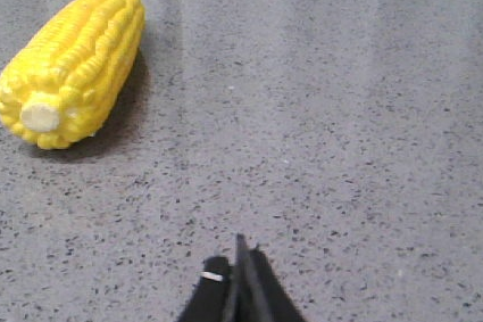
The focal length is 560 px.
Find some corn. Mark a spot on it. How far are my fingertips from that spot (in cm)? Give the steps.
Where the fingertips would meet: pixel (242, 297), depth ≈ 11.7 cm
Corn: pixel (75, 62), depth ≈ 24.8 cm
Ahead = object depth - fingertip depth = 24.8 - 11.7 = 13.1 cm
Right of the fingertips ≈ -7.0 cm
Down from the fingertips ≈ -6.8 cm
Distance = √(ahead² + right² + down²) = √(13.1² + (-7.0)² + (-6.8)²) = 16.3 cm
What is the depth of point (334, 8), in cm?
43.9
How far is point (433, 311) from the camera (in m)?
0.186
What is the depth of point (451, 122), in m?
0.290
